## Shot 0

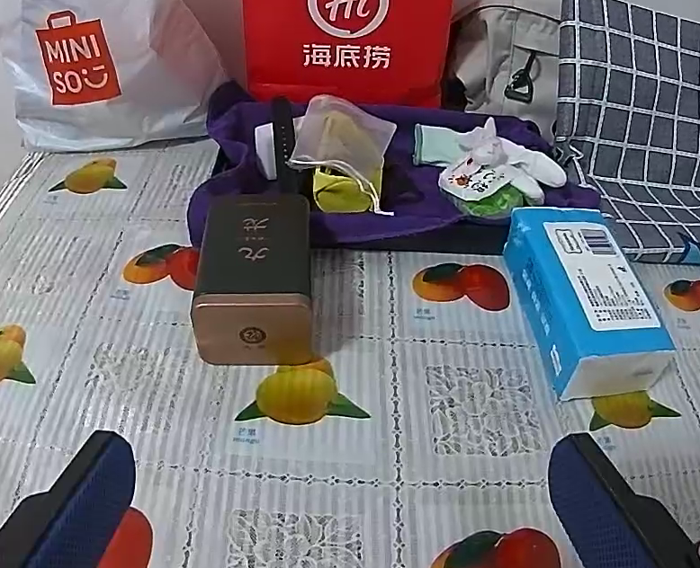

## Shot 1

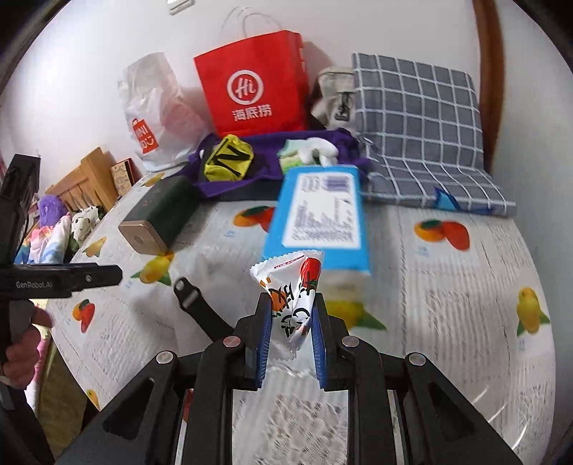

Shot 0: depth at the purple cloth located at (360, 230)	45.8 centimeters
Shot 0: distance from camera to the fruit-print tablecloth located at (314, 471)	33.3 centimeters
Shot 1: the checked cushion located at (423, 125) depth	30.6 centimeters
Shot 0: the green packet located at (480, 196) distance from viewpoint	49.3 centimeters
